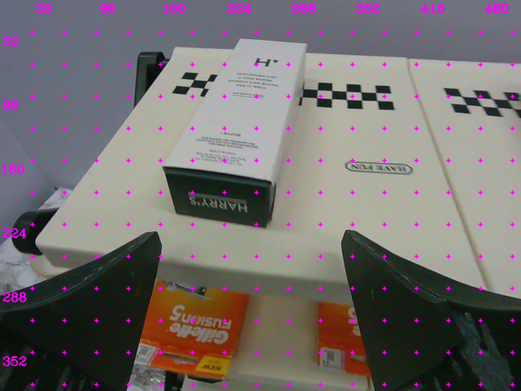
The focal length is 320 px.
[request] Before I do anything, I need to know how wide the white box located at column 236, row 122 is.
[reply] 0.06 m.
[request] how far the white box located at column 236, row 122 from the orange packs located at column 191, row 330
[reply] 0.22 m.
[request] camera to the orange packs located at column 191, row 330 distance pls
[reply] 0.31 m.
